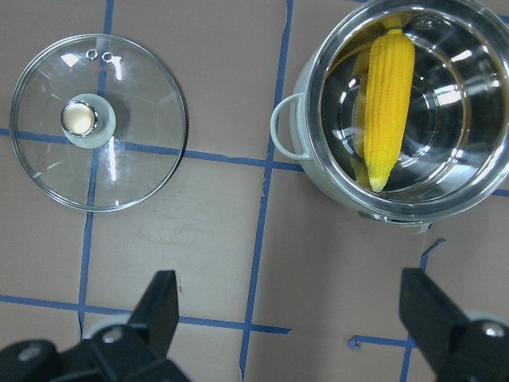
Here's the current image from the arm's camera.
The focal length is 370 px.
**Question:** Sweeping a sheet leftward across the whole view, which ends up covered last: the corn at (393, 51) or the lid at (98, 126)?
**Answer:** The lid.

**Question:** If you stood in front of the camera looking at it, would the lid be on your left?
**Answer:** No.

